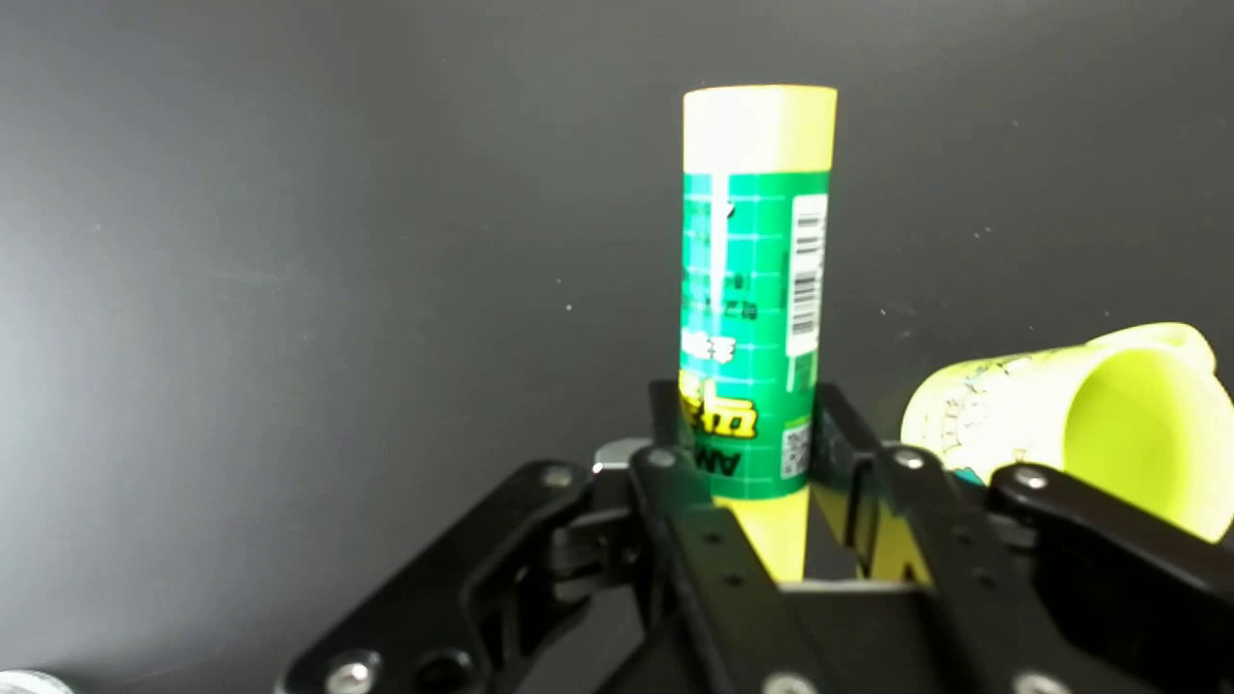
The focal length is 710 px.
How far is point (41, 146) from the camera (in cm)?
27.8
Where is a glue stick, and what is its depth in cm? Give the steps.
Pixel: (757, 290)
Edge pixels: (679, 331), (819, 333)
Apparent size = √((819 − 679)² + (333 − 331)²) = 140 px
Physical size ≈ 3.1 cm
Depth = focal length × physical size / apparent size = 710 × 3.1 / 140 = 15.7 cm
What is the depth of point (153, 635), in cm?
27.0
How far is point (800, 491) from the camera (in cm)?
16.3
